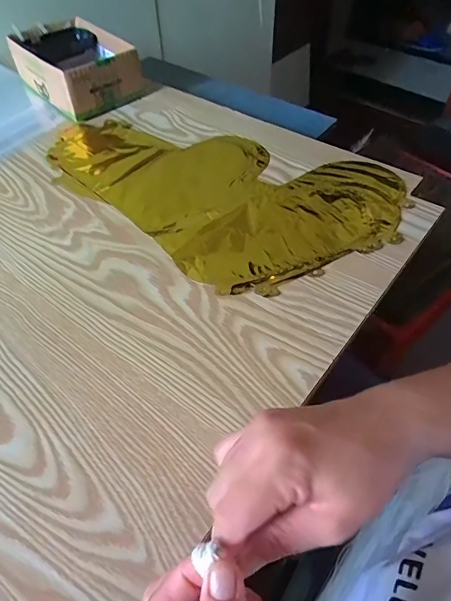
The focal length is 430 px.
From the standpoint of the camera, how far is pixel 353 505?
0.207 metres

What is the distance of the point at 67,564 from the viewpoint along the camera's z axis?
27.5cm

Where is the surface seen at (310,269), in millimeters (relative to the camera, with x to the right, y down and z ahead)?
(86, -31, 431)

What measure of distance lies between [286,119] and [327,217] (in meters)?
0.299

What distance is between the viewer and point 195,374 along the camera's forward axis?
1.178 ft

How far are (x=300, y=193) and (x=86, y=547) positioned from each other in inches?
16.19

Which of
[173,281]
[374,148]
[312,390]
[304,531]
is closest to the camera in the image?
[304,531]

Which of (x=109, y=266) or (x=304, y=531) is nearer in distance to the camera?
(x=304, y=531)

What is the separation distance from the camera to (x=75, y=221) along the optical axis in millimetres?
495

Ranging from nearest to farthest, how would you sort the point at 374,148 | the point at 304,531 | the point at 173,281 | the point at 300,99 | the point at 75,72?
the point at 304,531, the point at 173,281, the point at 75,72, the point at 374,148, the point at 300,99

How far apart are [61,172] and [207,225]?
9.05 inches

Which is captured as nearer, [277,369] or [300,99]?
[277,369]

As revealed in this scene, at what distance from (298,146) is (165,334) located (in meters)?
0.345

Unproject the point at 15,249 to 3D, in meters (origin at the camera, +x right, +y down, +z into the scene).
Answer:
(-0.229, -0.056, 0.467)

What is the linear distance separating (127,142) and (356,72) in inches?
94.93

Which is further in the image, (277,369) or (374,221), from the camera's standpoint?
(374,221)

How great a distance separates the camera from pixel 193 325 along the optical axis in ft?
1.287

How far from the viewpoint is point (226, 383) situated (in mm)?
353

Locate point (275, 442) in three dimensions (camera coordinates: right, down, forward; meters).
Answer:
(0.024, 0.070, 0.210)

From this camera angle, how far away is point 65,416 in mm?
341

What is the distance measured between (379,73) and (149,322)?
8.832ft

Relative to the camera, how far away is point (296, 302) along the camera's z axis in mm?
404

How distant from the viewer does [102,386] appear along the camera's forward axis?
356mm
